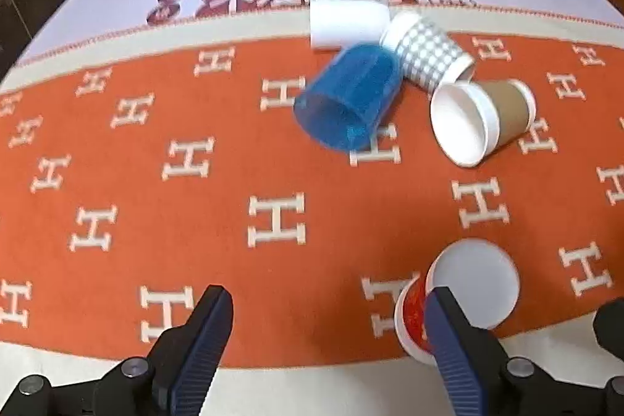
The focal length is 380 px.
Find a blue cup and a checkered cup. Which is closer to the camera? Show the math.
Blue cup: pixel (345, 106), depth ≈ 32.8 cm
Checkered cup: pixel (430, 59), depth ≈ 36.7 cm
Compare the depths: 32.8 < 36.7
Answer: blue cup
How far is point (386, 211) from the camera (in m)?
0.331
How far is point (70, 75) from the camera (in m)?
0.470
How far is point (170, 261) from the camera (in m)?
0.304
